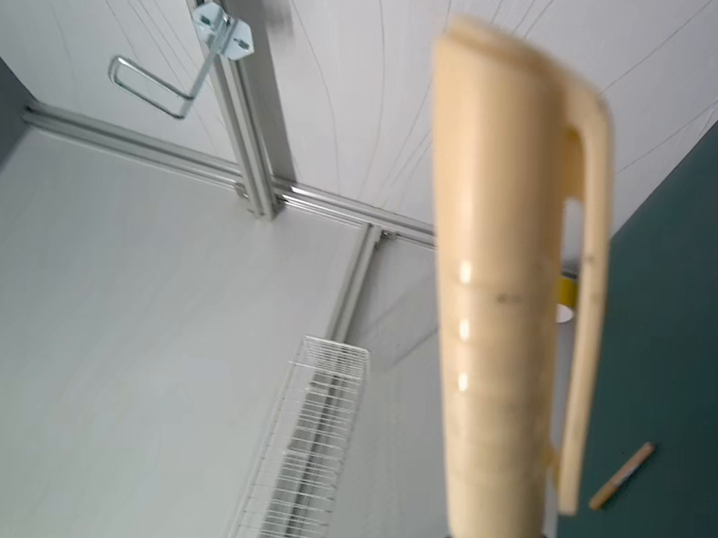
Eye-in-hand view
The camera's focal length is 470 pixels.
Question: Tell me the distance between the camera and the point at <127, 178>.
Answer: 88.0 centimeters.

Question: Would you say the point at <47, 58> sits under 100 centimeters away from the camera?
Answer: Yes.

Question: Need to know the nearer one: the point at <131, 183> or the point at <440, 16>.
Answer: The point at <440, 16>.

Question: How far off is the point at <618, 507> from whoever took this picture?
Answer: 46.6 centimeters.

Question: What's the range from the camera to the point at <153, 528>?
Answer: 67.9 centimeters.

